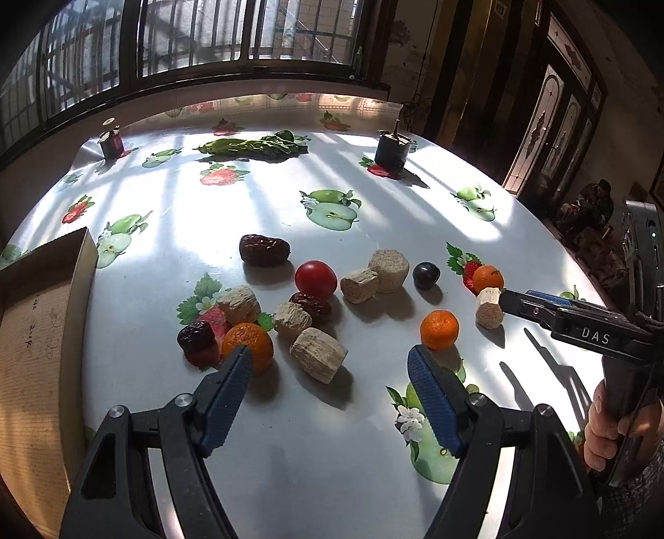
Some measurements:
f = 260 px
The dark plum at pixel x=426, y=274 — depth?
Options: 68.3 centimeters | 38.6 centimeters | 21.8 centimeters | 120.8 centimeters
21.8 centimeters
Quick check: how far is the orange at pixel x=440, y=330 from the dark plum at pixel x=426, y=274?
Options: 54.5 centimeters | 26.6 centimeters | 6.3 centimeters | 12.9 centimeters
6.3 centimeters
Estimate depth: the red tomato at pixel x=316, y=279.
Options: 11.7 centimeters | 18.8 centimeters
18.8 centimeters
